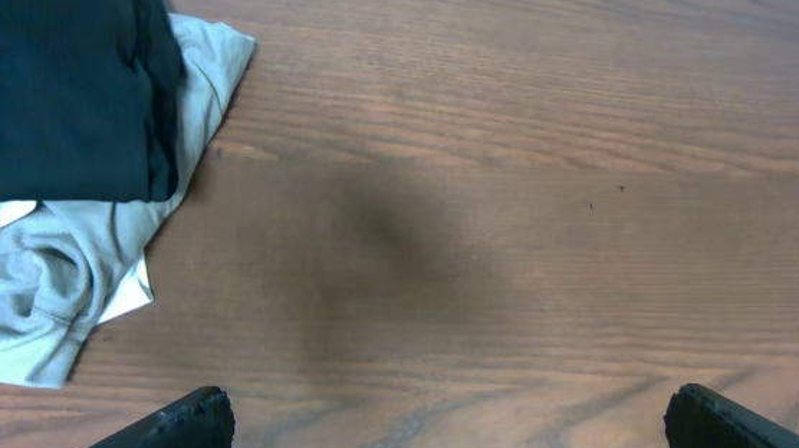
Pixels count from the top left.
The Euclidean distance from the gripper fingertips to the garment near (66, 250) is 27.1 centimetres.
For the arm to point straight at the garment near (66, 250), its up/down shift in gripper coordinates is 4.4 centimetres down.
